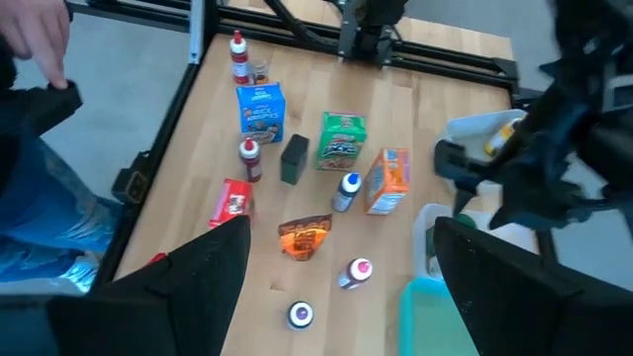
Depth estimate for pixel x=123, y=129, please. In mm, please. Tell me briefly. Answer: The depth of pixel x=123, y=129 is 1546 millimeters.
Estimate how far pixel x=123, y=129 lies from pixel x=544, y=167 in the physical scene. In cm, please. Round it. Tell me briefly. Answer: Going straight from pixel x=544, y=167 to pixel x=123, y=129 covers 170 centimeters.
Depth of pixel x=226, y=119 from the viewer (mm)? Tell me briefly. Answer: Looking through the camera, pixel x=226, y=119 is about 645 millimeters away.
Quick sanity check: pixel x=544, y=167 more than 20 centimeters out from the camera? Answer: Yes
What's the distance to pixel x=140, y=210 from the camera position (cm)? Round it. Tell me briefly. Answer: The depth of pixel x=140, y=210 is 54 centimeters.
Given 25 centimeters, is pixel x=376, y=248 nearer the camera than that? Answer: No
